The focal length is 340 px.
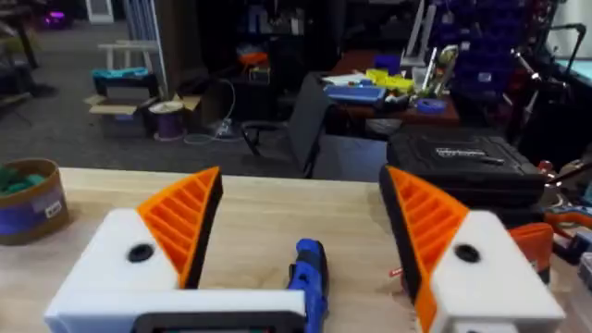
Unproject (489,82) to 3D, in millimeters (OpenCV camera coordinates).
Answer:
(1680, -695, 2993)

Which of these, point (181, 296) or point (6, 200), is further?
point (6, 200)

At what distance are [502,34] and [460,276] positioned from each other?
10.931 feet

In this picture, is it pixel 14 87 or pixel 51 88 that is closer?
pixel 14 87

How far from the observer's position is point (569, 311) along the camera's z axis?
0.457m

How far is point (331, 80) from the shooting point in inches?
71.12

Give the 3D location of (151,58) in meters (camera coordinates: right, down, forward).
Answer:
(-1.511, -1.042, 3.435)

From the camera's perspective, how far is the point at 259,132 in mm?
3198

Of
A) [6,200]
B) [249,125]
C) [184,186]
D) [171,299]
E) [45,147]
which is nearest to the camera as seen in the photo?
[171,299]

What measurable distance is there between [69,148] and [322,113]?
2.623 meters

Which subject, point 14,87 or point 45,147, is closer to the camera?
point 45,147

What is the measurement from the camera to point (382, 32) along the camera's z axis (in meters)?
3.388

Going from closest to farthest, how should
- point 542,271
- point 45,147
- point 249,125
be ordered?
point 542,271 < point 249,125 < point 45,147

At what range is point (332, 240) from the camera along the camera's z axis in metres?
0.581

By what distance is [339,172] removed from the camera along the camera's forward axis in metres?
1.577

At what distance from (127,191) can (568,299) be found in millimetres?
783

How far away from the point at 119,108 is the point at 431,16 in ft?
8.531

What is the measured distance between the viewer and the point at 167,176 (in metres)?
0.759

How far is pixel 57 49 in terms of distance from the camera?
219.83 inches

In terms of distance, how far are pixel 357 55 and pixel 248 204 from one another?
2.101 m

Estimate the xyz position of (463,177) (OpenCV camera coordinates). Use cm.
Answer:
(26.1, 2.6, 54.0)

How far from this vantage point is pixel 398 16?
328.0 centimetres

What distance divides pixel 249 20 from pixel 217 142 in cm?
158.3
